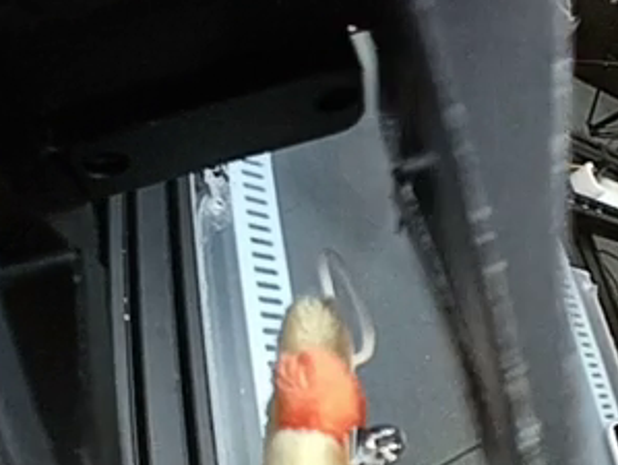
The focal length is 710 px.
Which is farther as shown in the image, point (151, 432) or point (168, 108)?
point (151, 432)

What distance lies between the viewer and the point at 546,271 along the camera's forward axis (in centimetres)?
6.3

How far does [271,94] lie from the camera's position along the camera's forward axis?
111 mm

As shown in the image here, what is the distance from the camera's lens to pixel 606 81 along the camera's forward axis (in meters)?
3.19

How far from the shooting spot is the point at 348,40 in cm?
11.1

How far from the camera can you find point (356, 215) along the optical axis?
546 millimetres

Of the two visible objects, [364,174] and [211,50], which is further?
[364,174]

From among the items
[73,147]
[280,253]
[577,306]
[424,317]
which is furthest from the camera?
[577,306]

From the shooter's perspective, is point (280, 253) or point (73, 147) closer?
point (73, 147)

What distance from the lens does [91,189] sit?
0.12 metres

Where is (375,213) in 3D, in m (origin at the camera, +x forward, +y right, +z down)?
(0.564, 0.053, -0.015)

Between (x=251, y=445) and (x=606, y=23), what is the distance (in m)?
3.27

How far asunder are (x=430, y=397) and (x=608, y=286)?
0.37m

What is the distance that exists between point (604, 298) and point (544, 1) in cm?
74.9

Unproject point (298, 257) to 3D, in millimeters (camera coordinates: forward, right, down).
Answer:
(489, -7, 17)

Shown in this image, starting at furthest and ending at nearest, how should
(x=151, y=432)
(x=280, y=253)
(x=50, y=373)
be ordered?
1. (x=280, y=253)
2. (x=151, y=432)
3. (x=50, y=373)

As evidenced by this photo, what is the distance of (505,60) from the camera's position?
0.06 metres

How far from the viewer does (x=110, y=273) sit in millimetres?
393

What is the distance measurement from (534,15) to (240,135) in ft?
0.22

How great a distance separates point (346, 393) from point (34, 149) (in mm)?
60

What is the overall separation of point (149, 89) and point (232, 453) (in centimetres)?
31.0

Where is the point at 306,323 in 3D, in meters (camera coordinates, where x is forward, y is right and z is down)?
(0.094, 0.000, 0.012)

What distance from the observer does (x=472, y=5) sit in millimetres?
61
